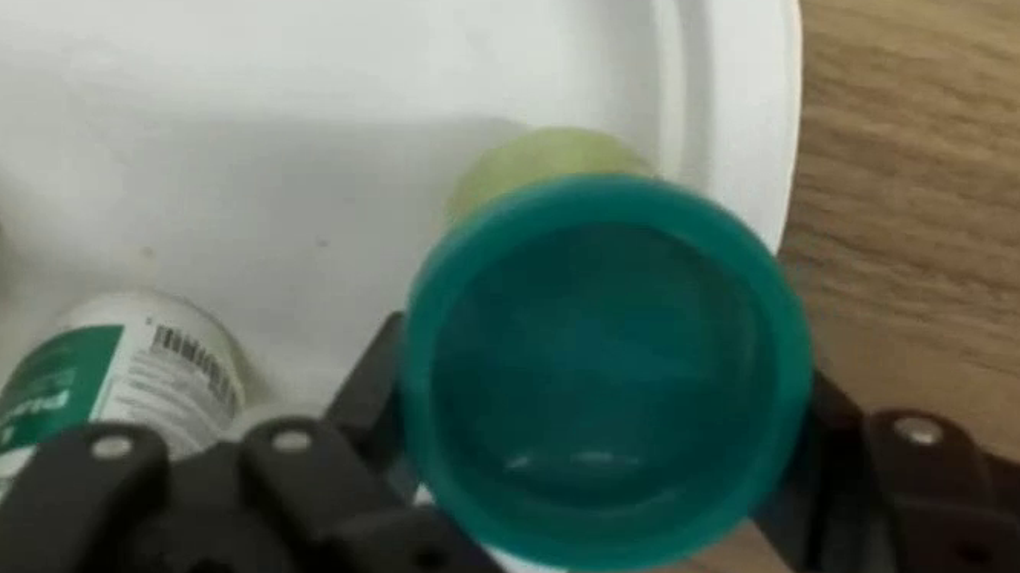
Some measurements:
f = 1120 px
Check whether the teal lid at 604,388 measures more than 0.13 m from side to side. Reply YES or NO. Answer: NO
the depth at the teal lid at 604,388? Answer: 147 mm
